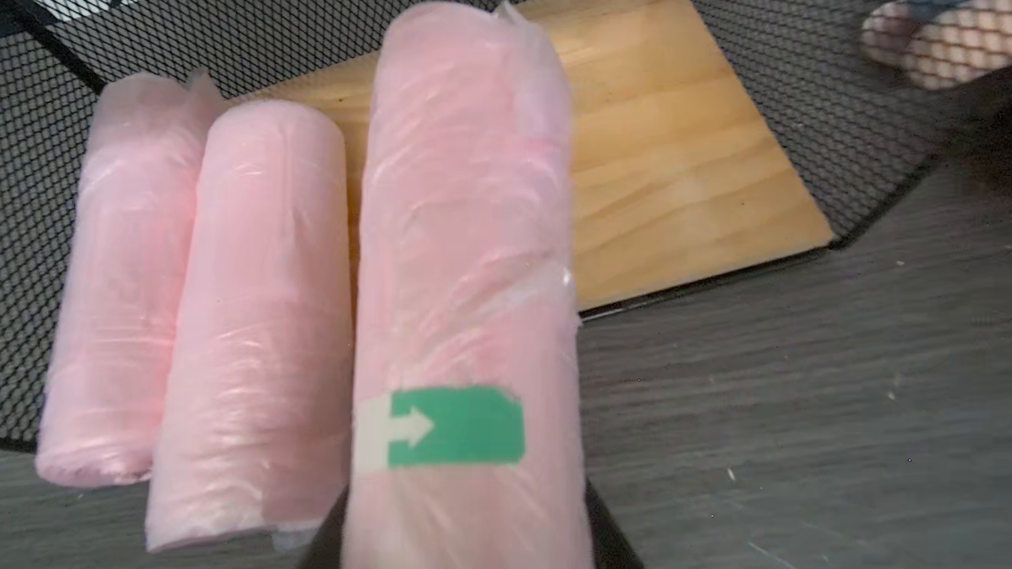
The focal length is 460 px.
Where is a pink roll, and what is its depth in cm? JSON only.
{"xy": [253, 452], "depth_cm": 11.7}
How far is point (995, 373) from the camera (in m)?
0.139
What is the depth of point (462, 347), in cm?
6.9
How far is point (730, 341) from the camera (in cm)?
15.7
